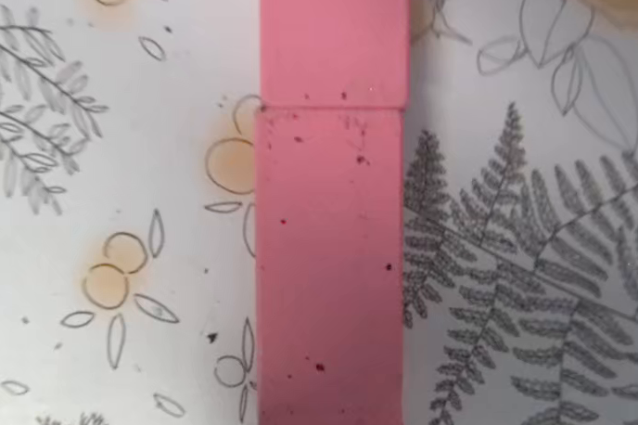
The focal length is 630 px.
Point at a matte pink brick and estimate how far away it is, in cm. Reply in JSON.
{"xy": [329, 157], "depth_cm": 12.0}
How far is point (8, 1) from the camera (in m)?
0.130
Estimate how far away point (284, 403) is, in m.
0.124
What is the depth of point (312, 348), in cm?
12.3
